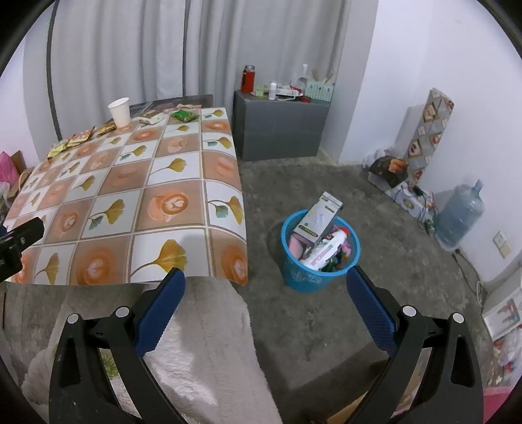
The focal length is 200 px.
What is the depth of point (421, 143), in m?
0.961
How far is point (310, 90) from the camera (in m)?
1.043
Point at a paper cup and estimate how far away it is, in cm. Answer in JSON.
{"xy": [120, 111], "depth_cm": 39.2}
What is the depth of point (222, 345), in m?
0.207
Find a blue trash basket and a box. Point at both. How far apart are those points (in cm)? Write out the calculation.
Blue trash basket: at (305, 280), depth: about 56.3 cm
Box: at (312, 228), depth: about 56.9 cm
Difference in the image plane: about 15.5 cm
Depth difference = 56.9 - 56.3 = 0.6 cm
Distance = sqrt(difference in the image plane^2 + depth difference^2) = sqrt(15.5^2 + 0.6^2) = 15.5 cm
